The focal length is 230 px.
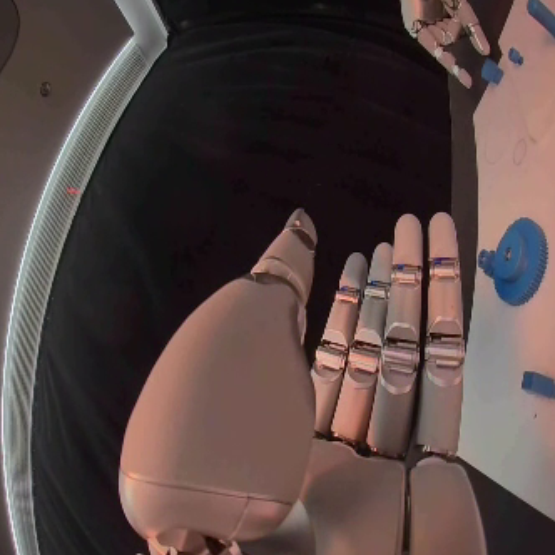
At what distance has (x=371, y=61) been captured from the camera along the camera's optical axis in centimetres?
68.6

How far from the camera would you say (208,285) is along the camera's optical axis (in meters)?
0.64

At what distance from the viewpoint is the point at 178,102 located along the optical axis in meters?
0.84

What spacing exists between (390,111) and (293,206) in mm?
430

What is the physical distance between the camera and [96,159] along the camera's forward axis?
3.041ft

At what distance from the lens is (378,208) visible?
57.2 cm

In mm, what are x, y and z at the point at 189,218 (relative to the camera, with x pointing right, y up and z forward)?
(-280, 155, 696)

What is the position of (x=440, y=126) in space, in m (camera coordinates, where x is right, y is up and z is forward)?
(0.530, 0.417, 0.583)

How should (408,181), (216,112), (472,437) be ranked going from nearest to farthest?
(472,437) → (408,181) → (216,112)

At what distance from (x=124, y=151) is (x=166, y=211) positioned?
0.47 m

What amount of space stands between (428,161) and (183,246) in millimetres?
781

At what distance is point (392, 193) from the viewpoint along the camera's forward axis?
57.2 cm

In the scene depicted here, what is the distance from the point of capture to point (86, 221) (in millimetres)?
872

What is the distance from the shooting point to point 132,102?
95.7 centimetres

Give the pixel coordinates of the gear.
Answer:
(517, 258)

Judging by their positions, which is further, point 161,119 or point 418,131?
point 161,119

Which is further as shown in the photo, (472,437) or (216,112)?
(216,112)

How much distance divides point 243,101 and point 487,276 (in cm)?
83.0
